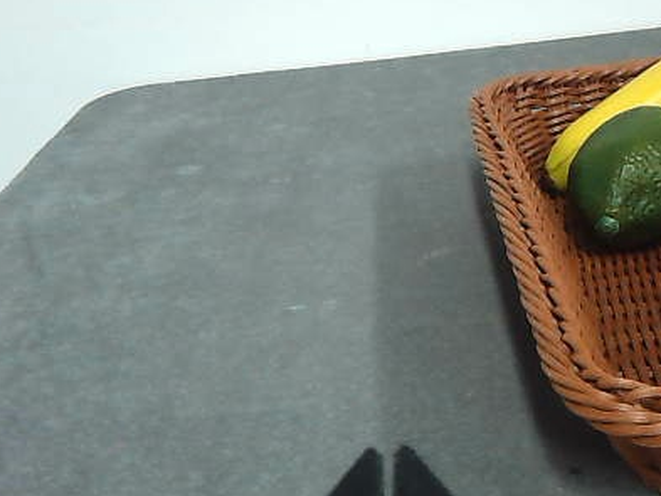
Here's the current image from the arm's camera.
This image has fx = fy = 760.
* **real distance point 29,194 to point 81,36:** 226 mm.
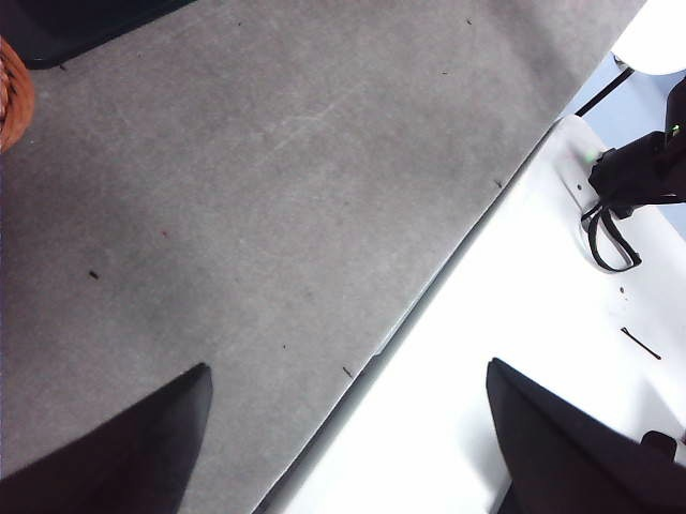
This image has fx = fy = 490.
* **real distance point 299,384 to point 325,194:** 130 mm.
